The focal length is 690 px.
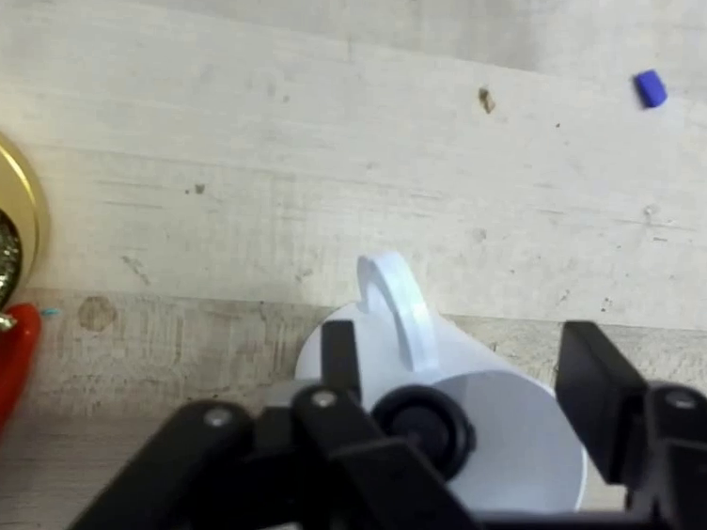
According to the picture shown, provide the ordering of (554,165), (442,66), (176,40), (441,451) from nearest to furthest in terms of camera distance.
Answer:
(441,451) → (176,40) → (442,66) → (554,165)

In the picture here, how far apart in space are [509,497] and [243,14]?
0.571 ft

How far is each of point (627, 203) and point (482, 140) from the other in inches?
2.67

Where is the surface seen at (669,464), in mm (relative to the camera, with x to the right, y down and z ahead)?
(45, 28, 98)

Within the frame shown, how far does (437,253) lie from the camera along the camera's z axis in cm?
25.7

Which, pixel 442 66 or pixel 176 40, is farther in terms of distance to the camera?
pixel 442 66

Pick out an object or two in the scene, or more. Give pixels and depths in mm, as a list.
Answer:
- marker (420, 425): 157 mm

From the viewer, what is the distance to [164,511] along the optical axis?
91mm

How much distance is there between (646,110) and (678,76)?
0.017 metres

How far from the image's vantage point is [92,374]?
0.233 m

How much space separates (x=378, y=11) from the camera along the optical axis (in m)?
0.231

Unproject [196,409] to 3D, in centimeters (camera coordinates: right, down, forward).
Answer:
(-2.7, 2.4, 11.5)

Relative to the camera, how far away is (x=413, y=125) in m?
0.243

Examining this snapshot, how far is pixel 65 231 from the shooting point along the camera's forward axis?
22.0 centimetres

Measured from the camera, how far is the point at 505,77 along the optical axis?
0.248 metres

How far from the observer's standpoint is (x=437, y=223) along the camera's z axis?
254 millimetres

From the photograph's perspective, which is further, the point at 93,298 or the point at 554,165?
the point at 554,165

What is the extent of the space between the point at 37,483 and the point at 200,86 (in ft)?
0.486
